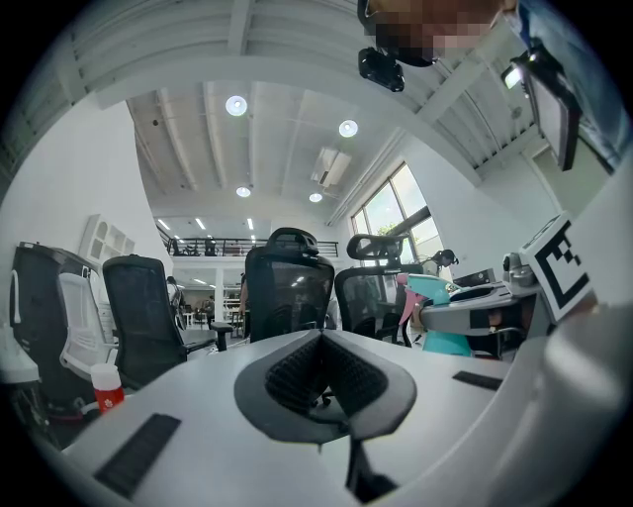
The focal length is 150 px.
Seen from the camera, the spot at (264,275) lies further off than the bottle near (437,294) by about 42 cm.
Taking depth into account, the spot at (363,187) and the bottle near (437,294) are 525 cm apart.
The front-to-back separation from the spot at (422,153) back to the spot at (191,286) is 202 cm.
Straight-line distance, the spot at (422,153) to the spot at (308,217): 460 cm.
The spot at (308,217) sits 619 cm from the camera.
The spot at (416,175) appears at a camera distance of 305 cm.
